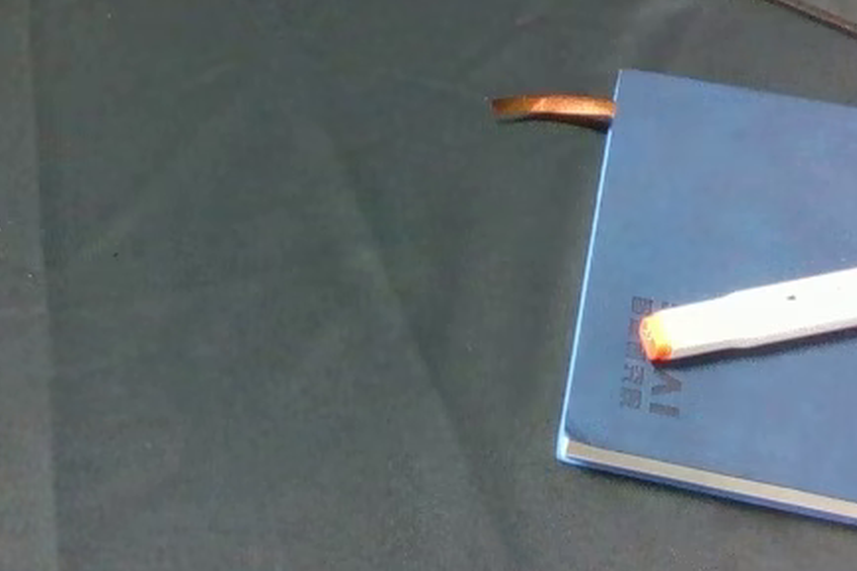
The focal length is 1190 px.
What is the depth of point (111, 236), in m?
0.413
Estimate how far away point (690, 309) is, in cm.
37.0
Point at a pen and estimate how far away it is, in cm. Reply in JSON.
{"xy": [818, 305], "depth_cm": 37.1}
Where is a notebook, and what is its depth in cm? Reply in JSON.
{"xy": [790, 400], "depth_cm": 36.7}
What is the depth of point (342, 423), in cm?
37.5
